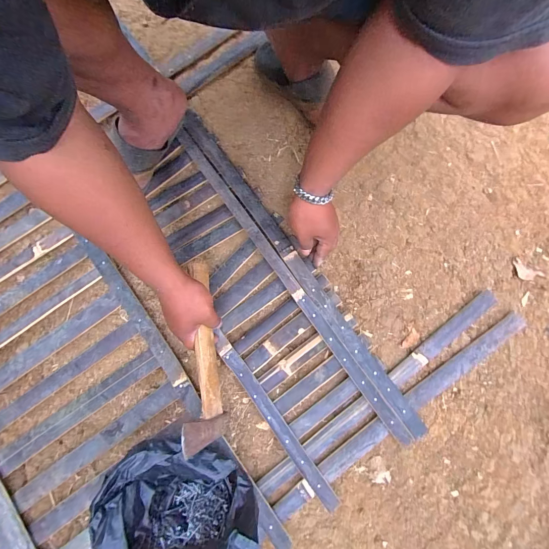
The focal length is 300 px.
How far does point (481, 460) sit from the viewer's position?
0.506 metres

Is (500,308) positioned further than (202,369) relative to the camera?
Yes

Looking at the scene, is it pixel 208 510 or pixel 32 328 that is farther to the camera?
pixel 32 328

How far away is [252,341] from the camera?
0.528 m

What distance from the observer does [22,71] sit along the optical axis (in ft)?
0.639

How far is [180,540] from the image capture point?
455mm

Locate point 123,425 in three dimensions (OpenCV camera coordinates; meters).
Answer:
(-0.247, 0.248, 0.498)

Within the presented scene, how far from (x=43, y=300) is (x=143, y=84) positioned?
401mm

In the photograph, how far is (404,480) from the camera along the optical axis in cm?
50.2

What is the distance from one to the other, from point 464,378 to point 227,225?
0.499 m

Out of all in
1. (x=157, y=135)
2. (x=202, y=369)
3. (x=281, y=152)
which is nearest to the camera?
(x=202, y=369)

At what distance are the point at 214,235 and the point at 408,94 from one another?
0.376 meters

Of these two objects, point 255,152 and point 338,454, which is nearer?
point 338,454

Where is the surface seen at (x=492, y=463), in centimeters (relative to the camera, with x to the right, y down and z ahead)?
(36.2, 31.4, 50.5)

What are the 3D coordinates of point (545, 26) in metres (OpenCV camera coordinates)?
(0.196, -0.179, 0.220)

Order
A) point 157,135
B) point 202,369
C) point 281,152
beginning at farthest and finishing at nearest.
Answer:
point 281,152 > point 157,135 > point 202,369

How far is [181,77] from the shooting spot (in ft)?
1.966

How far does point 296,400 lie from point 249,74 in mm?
625

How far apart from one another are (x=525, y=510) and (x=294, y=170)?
699mm

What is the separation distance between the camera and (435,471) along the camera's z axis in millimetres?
506

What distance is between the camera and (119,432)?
49.8cm

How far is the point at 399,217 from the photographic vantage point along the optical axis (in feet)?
1.882

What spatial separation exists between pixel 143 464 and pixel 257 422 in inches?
7.05
